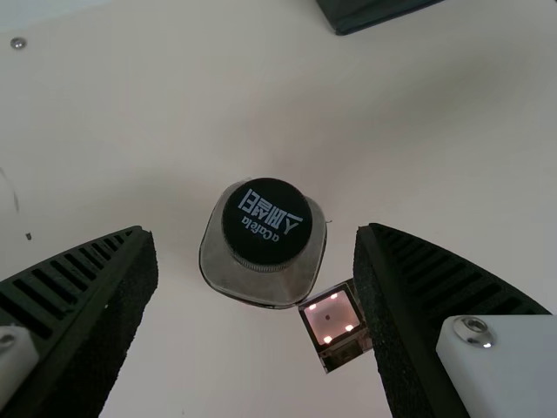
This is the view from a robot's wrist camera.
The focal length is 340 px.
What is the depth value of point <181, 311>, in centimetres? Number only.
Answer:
28.6
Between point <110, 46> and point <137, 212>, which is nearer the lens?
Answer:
point <137, 212>
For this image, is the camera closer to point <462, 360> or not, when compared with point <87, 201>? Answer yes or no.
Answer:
yes
